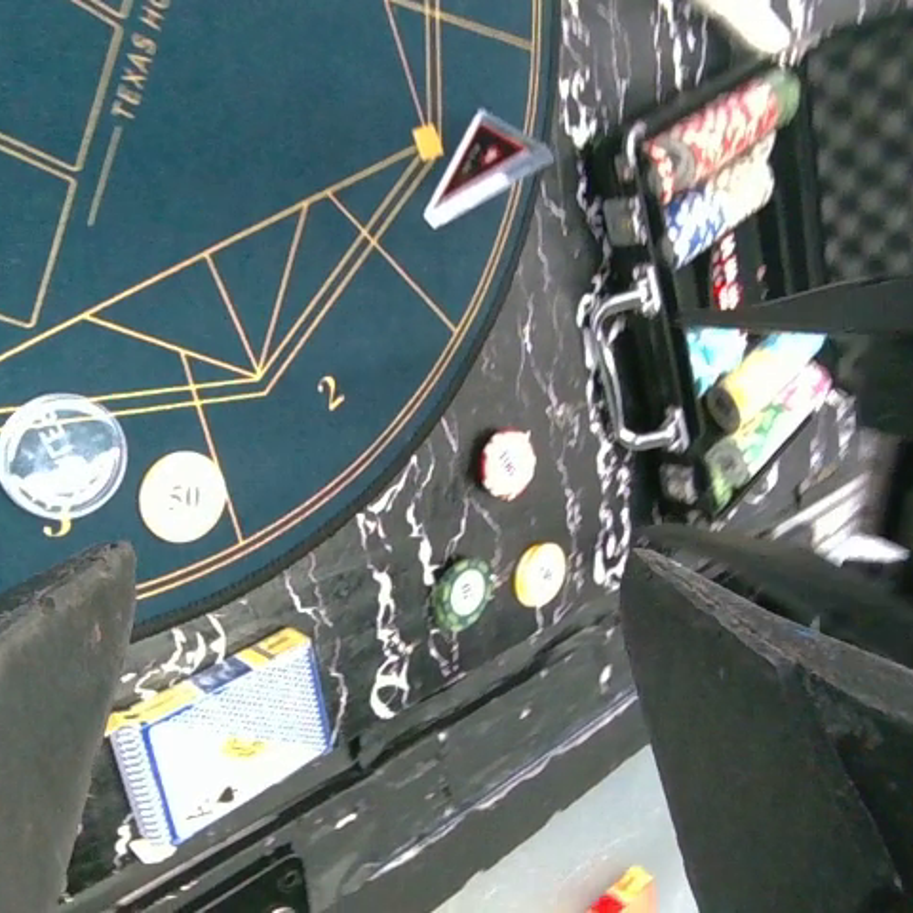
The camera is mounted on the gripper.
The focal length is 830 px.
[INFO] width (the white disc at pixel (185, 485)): 0.04 meters
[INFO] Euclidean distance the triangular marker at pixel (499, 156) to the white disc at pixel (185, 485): 0.22 meters
